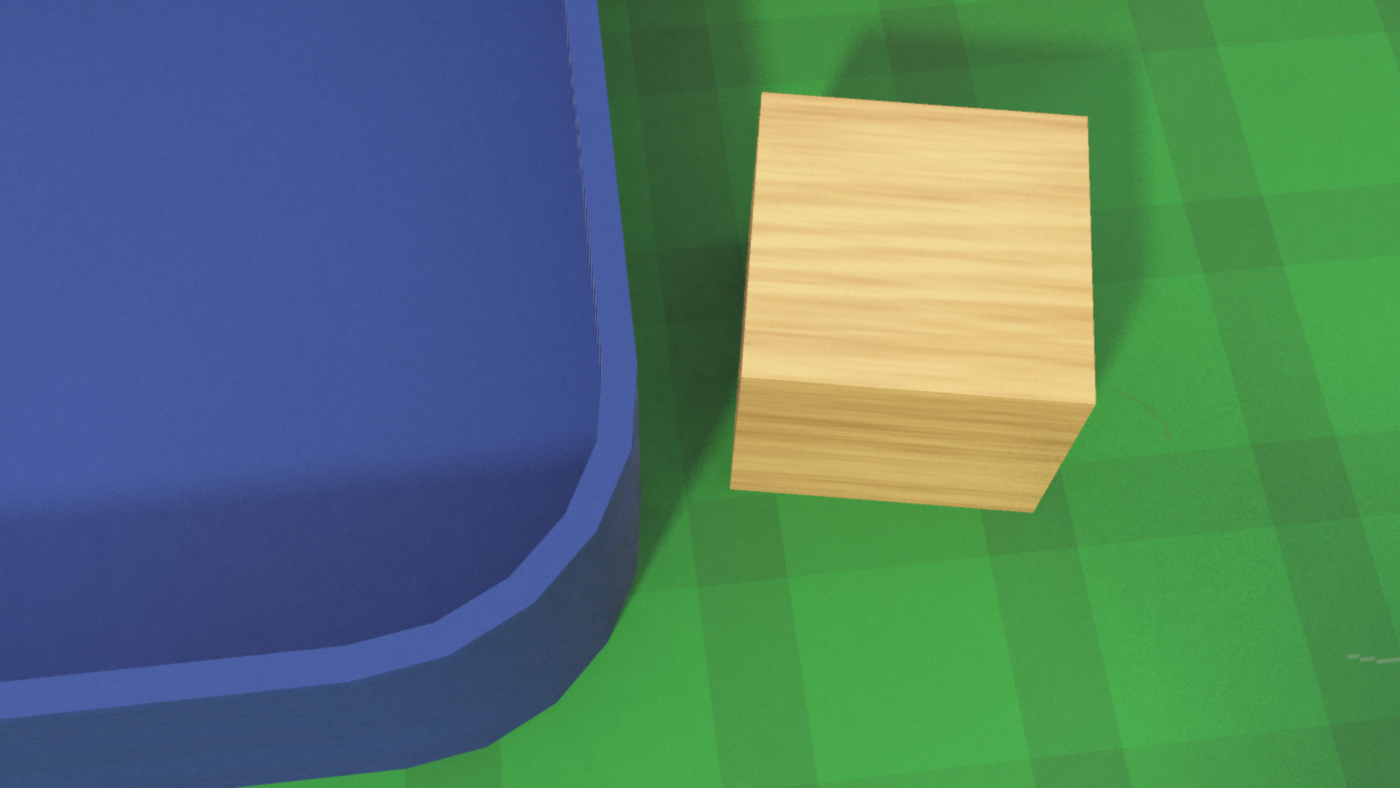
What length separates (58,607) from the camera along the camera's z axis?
0.240 meters

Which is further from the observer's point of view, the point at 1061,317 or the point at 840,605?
the point at 840,605

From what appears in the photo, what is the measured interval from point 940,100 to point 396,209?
9.6 cm

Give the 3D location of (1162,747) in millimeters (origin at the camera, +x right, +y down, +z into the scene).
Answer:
(67, 51, 238)

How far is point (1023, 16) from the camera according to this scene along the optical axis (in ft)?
0.962

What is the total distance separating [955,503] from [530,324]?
0.239 ft

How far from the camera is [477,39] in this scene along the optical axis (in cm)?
28.5

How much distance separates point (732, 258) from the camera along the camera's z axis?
27.1cm

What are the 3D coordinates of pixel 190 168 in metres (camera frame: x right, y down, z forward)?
(-0.085, -0.038, 0.273)

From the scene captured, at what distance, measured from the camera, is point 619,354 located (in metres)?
0.210

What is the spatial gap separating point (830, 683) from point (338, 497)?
79 mm

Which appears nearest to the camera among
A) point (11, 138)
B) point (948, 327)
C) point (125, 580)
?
point (948, 327)

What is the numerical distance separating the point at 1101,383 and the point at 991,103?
5.6 cm

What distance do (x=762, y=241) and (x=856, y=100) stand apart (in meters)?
0.027

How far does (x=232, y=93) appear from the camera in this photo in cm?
27.9

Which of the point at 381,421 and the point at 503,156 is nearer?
the point at 381,421

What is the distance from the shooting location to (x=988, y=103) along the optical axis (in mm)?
285

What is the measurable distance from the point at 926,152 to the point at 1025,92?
6.2cm

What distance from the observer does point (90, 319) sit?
0.260 m

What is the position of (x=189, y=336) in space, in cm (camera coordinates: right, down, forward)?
(-8.1, -0.9, 25.9)

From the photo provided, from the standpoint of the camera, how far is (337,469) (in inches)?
9.86

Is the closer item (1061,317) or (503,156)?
(1061,317)

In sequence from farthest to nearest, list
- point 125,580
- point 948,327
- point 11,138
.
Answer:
point 11,138 → point 125,580 → point 948,327
